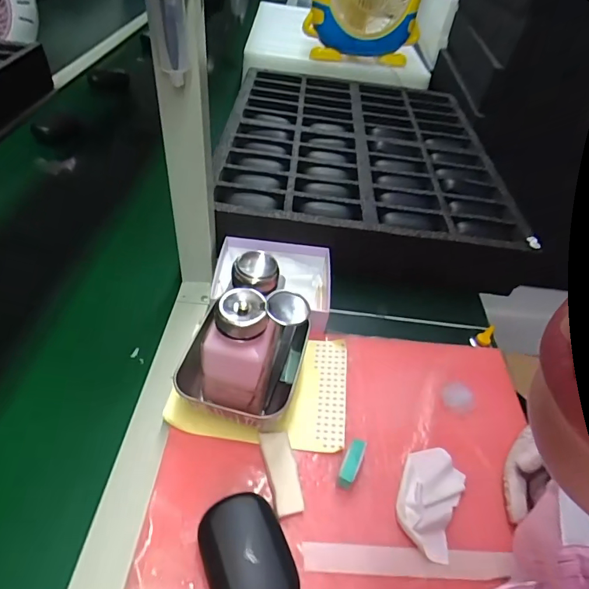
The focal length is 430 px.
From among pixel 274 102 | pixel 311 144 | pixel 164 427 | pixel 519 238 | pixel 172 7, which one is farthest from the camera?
pixel 274 102

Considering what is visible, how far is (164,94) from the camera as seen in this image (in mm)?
357

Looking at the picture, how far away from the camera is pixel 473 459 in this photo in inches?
15.50

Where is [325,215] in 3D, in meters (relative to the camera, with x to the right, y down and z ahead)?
(0.039, -0.098, 0.530)

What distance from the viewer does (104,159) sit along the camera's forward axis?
2.765ft

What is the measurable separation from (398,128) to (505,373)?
0.46 metres

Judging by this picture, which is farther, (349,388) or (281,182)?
(281,182)

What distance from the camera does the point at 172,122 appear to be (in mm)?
394

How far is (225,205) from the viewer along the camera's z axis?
51.3cm

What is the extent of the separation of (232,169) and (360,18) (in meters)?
0.60

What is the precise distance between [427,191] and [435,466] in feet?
1.23

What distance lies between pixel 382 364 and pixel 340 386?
0.06 metres

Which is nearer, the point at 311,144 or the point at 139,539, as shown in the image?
the point at 139,539

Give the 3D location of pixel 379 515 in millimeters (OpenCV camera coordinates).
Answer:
(69, 181, 348)

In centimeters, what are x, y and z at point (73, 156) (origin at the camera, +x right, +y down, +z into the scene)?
(-41.3, -25.8, 79.6)

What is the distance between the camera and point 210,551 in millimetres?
293

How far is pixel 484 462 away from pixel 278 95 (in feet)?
2.26

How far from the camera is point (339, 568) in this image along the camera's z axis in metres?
0.32

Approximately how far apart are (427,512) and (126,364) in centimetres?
32.4

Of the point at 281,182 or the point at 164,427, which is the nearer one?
the point at 164,427

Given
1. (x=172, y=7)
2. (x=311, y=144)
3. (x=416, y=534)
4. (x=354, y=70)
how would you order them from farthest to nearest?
1. (x=354, y=70)
2. (x=311, y=144)
3. (x=416, y=534)
4. (x=172, y=7)

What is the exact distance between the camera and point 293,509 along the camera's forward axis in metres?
0.34

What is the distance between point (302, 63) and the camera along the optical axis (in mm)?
898
